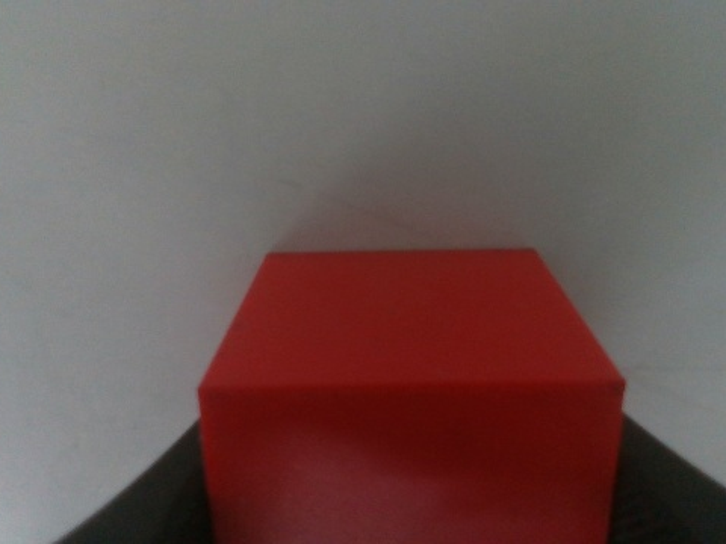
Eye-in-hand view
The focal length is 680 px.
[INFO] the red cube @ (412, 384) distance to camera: 8.1 centimeters
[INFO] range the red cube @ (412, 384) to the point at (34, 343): 8.8 centimeters
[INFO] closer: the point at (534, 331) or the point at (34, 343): The point at (534, 331)
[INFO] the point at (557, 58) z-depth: 11.8 centimeters
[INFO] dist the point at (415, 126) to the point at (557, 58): 2.7 centimeters
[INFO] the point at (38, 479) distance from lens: 14.5 centimeters
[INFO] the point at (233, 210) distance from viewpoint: 12.7 centimeters
